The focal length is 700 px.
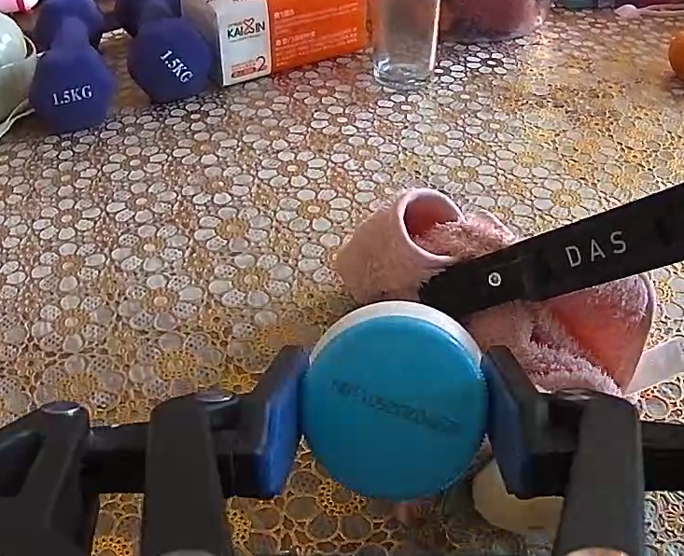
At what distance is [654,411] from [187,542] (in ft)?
0.906

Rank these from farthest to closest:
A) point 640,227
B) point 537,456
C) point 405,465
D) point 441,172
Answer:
point 441,172 → point 640,227 → point 405,465 → point 537,456

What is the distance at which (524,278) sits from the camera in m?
0.207

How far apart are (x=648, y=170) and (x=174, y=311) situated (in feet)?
1.032

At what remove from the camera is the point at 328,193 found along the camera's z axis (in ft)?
1.387

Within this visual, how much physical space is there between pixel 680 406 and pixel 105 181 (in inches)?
14.30

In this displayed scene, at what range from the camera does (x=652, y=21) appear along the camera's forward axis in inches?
24.73

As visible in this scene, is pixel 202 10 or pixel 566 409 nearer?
pixel 566 409

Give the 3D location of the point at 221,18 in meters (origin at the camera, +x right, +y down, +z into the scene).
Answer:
(-0.090, -0.187, 0.481)

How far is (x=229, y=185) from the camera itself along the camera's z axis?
0.432 meters

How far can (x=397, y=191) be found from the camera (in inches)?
16.67

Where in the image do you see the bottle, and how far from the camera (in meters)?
(393,405), 0.125 meters

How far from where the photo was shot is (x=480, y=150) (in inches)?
17.96

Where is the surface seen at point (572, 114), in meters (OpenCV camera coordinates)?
(0.170, -0.120, 0.488)

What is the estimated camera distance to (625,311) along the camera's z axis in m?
0.230

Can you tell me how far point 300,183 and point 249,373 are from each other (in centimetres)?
15.3

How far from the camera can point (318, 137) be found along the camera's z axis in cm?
47.1

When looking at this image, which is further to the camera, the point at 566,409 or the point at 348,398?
the point at 348,398
